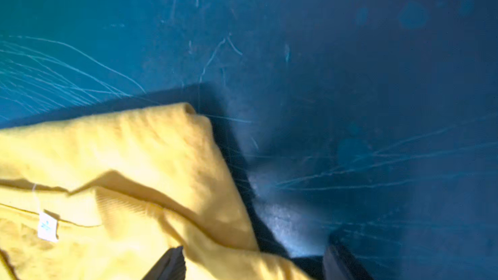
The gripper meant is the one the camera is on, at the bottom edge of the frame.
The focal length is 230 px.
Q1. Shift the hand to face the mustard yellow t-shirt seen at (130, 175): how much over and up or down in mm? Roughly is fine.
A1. The move is 55 mm left and 26 mm up.

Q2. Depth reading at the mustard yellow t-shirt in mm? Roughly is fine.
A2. It's 106 mm away.

